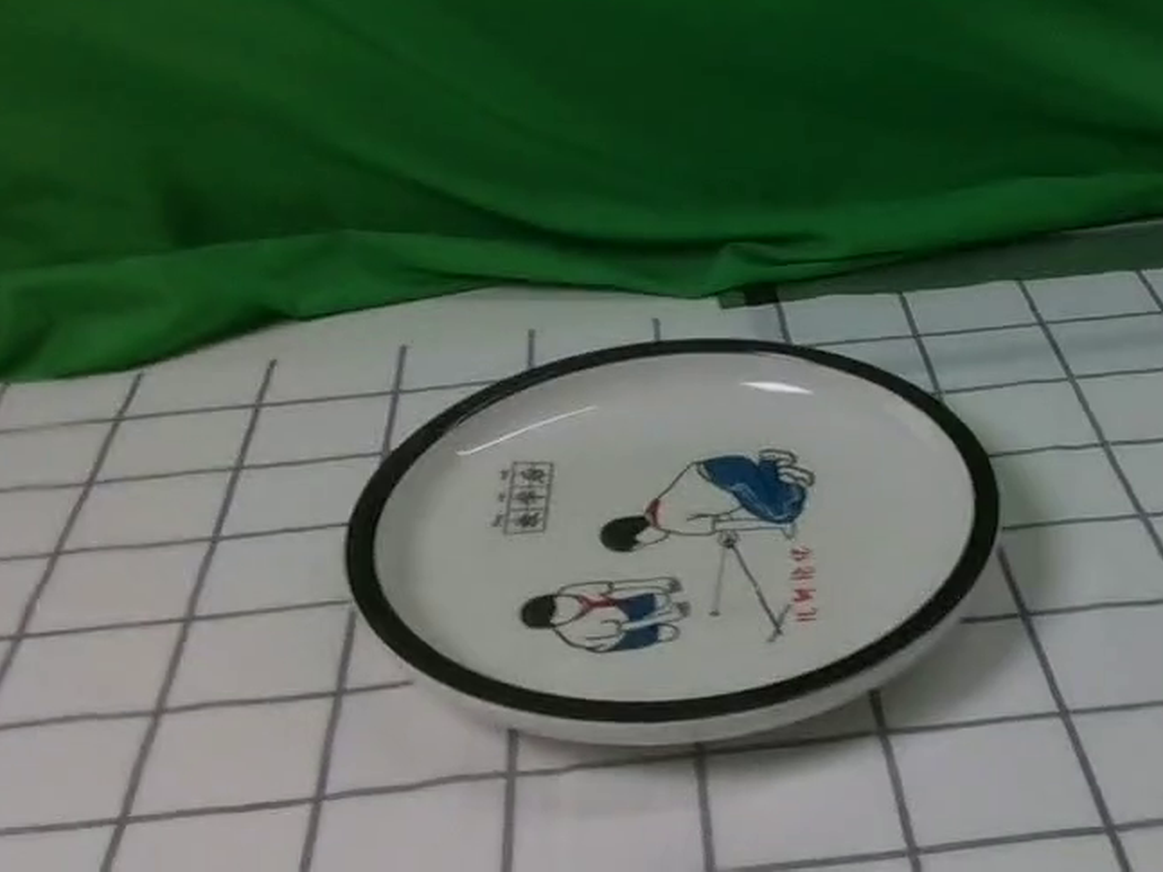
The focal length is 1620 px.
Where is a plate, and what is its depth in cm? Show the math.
Pixel: (667, 542)
Edge pixels: (347, 572), (997, 513)
Apparent size = √((997 - 347)² + (572 - 513)²) = 653 px
Physical size ≈ 18.1 cm
Distance = focal length × physical size / apparent size = 1620 × 18.1 / 653 = 44.9 cm
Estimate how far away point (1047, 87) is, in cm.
65.6
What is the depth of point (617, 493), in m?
0.51
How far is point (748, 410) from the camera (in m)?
0.54
